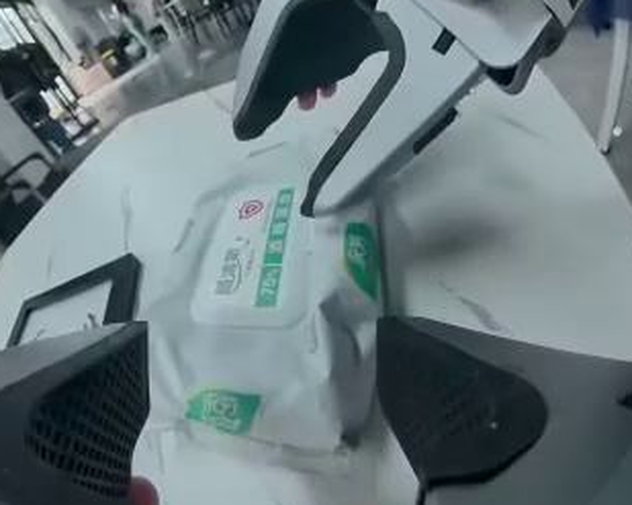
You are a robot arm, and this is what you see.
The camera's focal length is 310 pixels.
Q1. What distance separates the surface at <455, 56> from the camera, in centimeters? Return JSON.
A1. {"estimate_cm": 10.5}

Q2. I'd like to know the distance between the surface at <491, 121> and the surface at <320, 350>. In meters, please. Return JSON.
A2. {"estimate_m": 0.205}

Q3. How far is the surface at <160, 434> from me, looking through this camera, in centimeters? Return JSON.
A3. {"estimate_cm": 13.7}

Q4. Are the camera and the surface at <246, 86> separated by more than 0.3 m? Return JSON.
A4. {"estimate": false}

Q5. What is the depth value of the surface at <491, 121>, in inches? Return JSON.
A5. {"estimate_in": 8.2}

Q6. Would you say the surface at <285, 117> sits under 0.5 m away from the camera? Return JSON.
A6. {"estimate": true}

